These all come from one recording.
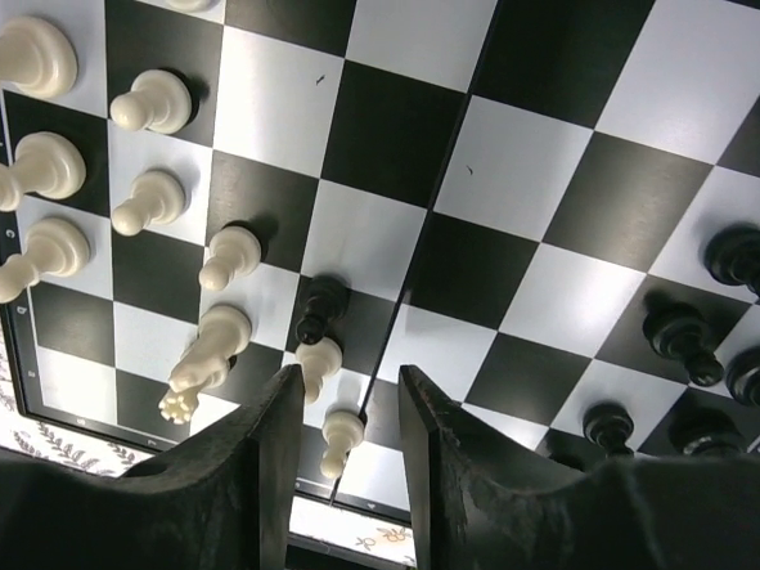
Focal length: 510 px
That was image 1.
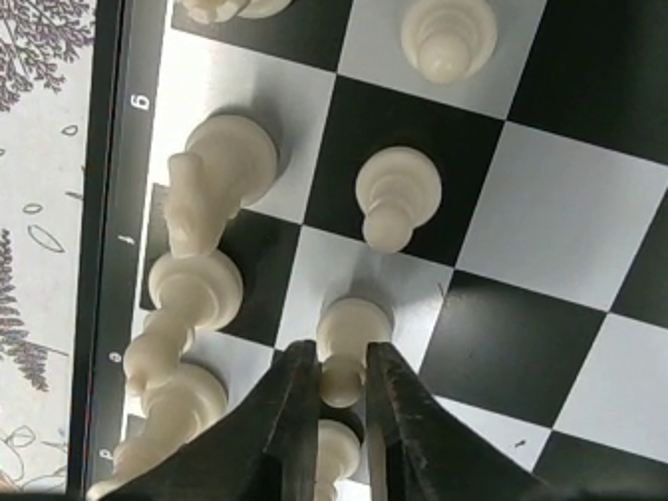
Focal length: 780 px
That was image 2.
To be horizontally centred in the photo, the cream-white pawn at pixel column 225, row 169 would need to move right.
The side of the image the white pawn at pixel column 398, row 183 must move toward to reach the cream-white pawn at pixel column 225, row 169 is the left.
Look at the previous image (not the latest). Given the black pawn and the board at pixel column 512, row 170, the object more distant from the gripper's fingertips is the black pawn.
